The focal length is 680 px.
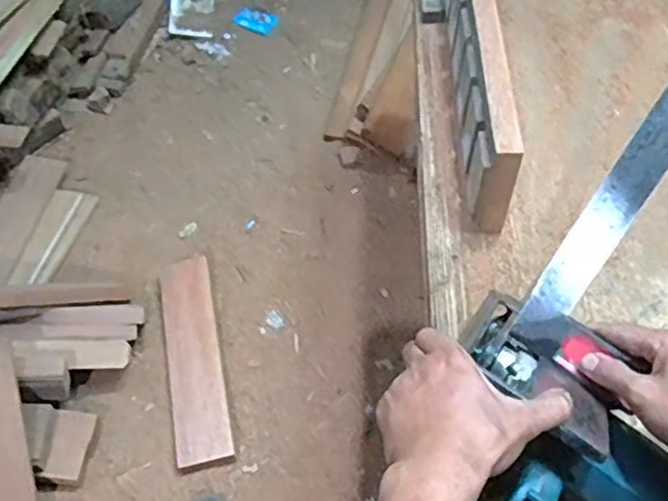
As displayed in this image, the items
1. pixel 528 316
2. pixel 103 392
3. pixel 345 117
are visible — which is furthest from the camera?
pixel 345 117

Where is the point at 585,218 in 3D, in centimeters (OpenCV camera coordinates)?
(21.3, -2.7, 57.8)

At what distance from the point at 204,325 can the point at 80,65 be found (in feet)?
3.143

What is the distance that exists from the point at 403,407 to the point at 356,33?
1.674 meters

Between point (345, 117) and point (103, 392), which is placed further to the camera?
point (345, 117)

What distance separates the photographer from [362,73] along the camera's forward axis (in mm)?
1841

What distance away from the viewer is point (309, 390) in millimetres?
1369

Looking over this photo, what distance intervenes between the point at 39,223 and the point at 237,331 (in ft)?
1.951

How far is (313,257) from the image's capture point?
154.9 cm

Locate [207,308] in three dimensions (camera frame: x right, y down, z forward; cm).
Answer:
(-27.7, 12.6, 149.7)

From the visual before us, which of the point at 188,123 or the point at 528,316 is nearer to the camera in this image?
the point at 528,316

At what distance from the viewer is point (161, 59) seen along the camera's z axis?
204.1 centimetres

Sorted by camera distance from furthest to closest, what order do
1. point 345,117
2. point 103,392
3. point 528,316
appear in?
point 345,117, point 103,392, point 528,316

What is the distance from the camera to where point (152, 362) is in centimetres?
143.4

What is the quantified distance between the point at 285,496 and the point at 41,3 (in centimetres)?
128.0

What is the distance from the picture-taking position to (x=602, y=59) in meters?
1.000

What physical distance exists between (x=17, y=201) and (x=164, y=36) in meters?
0.717

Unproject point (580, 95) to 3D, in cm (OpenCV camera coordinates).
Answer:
(34.5, -21.7, 95.8)

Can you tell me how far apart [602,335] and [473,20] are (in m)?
0.476

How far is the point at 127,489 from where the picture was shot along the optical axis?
1.280m

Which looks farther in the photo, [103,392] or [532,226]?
[103,392]

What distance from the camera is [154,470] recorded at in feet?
4.264

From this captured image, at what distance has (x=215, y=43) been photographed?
2053 millimetres
